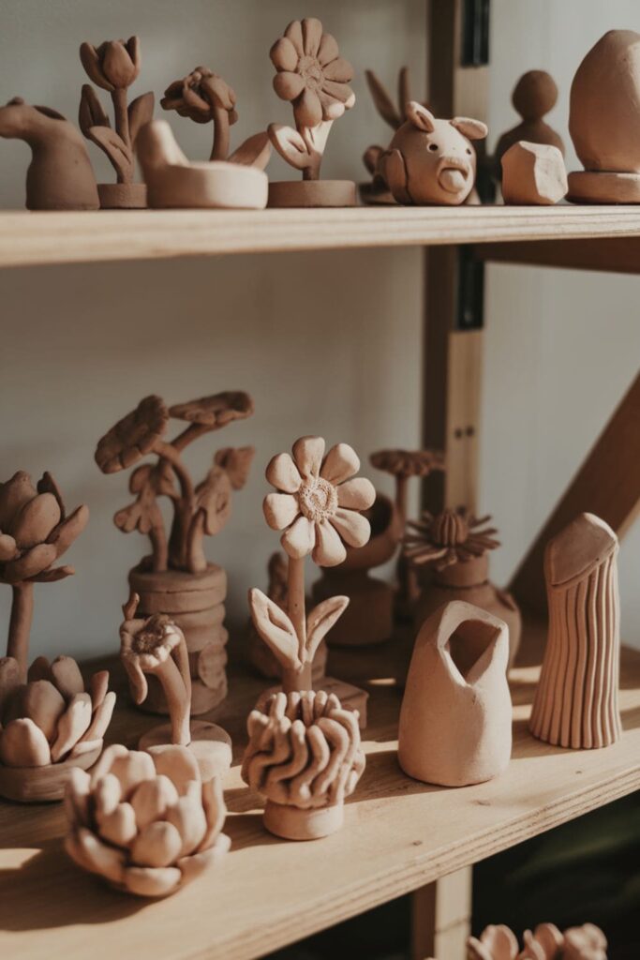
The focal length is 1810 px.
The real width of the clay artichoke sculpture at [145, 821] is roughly 8.0 centimeters.
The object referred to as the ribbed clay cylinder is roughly 13.1 centimeters long.
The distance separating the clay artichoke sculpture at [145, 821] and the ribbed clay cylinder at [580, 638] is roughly 28.3 centimeters.
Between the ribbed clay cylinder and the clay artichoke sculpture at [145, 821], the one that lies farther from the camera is the ribbed clay cylinder.
